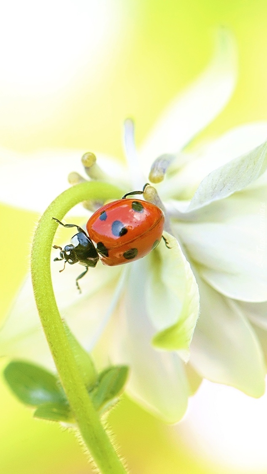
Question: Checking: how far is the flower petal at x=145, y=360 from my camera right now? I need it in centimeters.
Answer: 7.0

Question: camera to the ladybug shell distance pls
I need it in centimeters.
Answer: 6.3

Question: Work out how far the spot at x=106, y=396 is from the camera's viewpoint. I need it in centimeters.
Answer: 5.8

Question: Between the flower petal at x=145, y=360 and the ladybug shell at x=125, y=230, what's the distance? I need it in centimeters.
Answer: 1.3

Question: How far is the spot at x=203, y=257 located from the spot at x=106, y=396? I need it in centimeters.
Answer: 1.4

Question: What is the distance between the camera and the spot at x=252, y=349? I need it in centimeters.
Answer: 6.5

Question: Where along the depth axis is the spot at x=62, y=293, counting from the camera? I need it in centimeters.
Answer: 6.8

